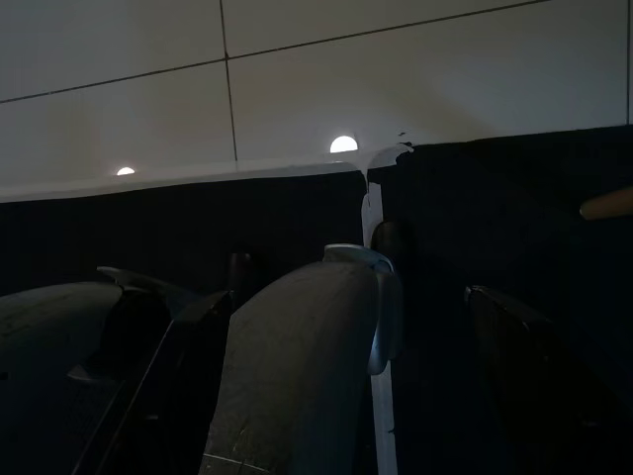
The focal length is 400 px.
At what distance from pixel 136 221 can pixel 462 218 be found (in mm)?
575

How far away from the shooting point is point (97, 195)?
765 mm

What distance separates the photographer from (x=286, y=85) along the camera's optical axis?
65.8 cm

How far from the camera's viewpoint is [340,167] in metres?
0.645

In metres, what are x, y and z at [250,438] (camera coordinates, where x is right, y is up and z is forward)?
(-0.019, -0.060, 0.115)

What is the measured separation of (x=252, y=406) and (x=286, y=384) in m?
0.014

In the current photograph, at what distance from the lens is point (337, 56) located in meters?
0.635

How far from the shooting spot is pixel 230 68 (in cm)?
68.0

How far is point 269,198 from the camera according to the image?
0.678 m

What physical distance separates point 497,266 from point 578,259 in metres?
0.108

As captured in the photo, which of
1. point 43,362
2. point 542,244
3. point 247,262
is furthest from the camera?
point 247,262

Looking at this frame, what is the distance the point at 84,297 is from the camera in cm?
32.5

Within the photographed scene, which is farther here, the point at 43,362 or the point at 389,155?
the point at 389,155

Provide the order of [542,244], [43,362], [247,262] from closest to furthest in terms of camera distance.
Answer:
[43,362] < [542,244] < [247,262]

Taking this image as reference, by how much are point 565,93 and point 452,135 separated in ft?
0.534

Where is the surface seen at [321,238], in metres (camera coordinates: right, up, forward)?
(0.009, -0.012, 0.661)

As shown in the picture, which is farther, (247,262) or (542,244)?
(247,262)

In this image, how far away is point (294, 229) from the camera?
67.1 cm

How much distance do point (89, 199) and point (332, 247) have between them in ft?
2.117

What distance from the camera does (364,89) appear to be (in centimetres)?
62.9

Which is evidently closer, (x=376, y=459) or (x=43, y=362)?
(x=43, y=362)

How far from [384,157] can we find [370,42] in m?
0.181

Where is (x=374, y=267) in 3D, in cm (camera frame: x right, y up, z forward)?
(4.5, -2.8, 31.3)
